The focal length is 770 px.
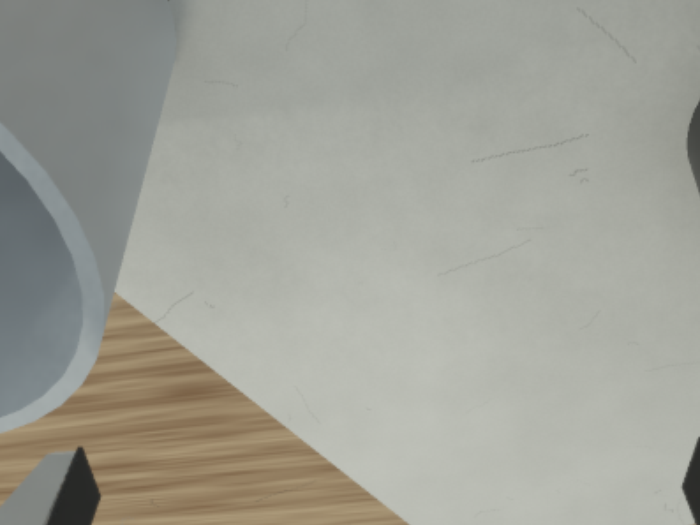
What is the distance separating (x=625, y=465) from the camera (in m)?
0.252

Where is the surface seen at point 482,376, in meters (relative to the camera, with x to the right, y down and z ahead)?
(0.040, 0.034, 0.230)

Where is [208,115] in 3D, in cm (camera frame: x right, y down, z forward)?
(-3.3, -3.5, 18.2)

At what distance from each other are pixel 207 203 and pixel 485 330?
8.5 cm

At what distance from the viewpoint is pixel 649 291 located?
205 mm

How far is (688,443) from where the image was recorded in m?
0.242

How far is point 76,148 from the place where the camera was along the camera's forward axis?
4.10 inches

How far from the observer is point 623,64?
16.5 centimetres

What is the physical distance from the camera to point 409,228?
7.79 inches

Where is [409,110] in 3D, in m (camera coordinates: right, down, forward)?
(0.014, -0.035, 0.177)

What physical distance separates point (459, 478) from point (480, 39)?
0.156 m

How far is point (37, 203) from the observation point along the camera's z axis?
0.165 m

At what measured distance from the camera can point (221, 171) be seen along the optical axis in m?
0.192

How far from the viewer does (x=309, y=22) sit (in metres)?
0.166
